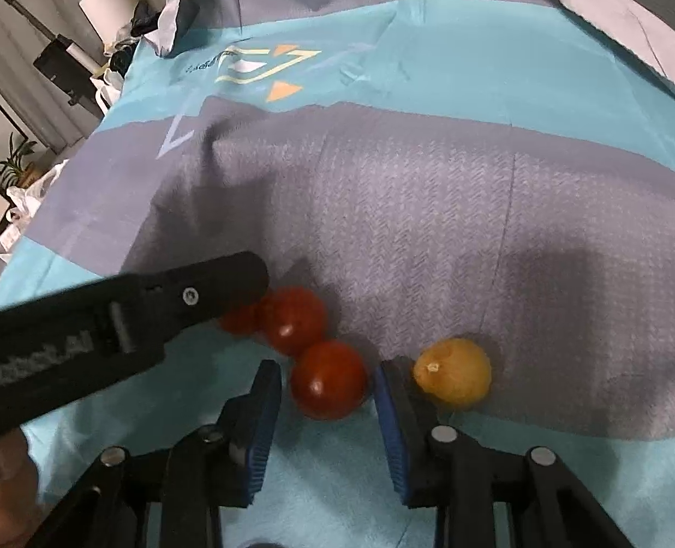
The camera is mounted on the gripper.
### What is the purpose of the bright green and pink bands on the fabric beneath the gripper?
The bands are turquoise and grey.

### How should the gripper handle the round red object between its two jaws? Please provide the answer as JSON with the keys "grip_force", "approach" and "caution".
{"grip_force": "gentle", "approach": "close both jaws slowly and evenly around its sides", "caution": "avoid squeezing, as the skin may split, and avoid disturbing the items beside it"}

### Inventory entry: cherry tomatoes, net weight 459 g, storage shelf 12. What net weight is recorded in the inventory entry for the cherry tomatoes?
459 g

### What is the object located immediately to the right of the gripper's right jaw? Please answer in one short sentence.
It is a small, round, yellow-orange item that resembles a cherry tomato.

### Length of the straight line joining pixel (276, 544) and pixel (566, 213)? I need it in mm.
179 mm

